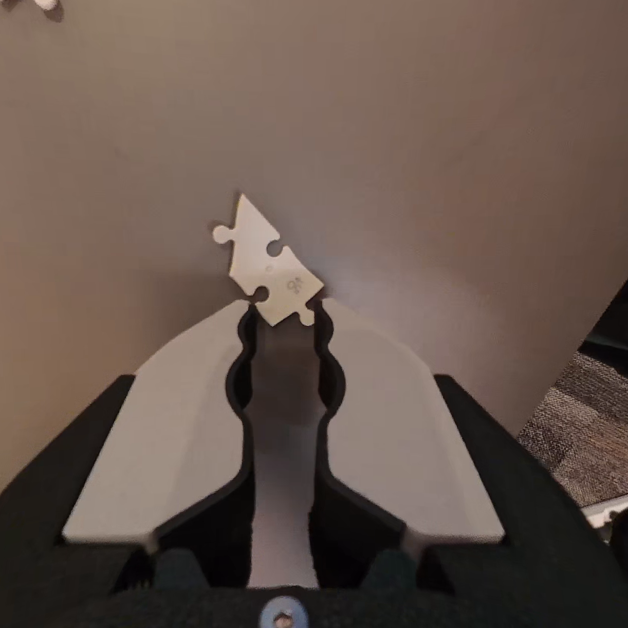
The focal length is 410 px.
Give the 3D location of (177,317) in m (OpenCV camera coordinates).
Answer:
(-0.048, 0.002, 0.141)

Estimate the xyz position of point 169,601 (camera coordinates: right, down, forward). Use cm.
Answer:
(-1.8, 3.6, 4.8)

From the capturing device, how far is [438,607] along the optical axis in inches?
1.94

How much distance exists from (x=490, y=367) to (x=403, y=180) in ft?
0.269

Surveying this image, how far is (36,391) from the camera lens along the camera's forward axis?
138 millimetres

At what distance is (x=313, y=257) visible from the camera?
145 millimetres

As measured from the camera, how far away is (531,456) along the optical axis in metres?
0.076

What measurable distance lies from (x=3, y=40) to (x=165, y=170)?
0.052m

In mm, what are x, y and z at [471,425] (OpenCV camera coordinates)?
(31, 22, 82)

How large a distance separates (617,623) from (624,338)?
0.679 feet

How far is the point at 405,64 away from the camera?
136 millimetres

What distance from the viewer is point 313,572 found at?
181 mm

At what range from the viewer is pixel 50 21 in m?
0.115

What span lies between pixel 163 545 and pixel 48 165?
117mm

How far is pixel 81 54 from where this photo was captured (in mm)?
118

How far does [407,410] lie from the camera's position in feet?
0.278
